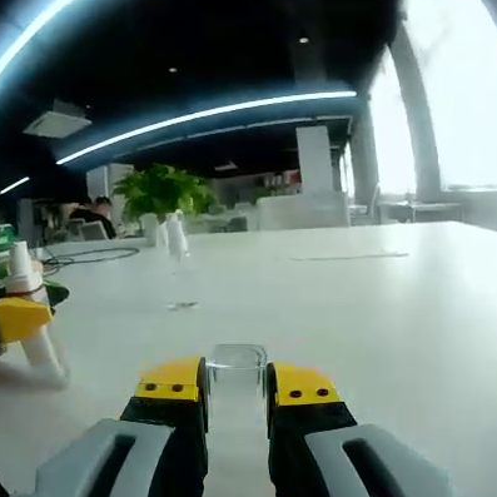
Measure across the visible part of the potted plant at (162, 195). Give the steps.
Actual size ≈ 27.7 cm
Opposite edges: (130, 219), (192, 174)
Size in the image = √((192 − 130)² + (219 − 174)²) = 77 px
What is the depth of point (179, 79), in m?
3.039
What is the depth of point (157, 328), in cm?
27.2
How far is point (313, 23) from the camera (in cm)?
212.8
